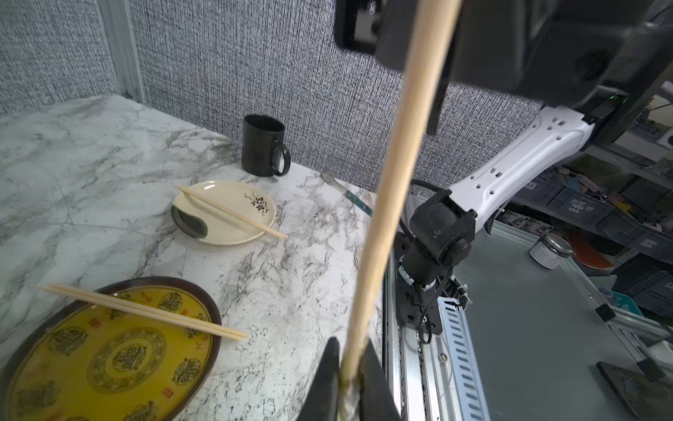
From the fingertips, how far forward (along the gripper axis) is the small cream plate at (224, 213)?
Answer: Approximately 27.8 centimeters.
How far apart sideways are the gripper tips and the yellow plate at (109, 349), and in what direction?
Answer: Looks like 21.7 centimeters left.
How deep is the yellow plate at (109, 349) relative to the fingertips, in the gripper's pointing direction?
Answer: Still 7.9 centimeters.
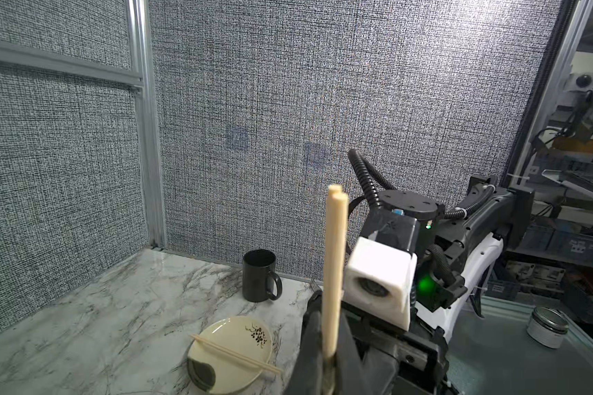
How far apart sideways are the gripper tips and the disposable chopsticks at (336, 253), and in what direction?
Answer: Looks like 0.4 centimeters right.
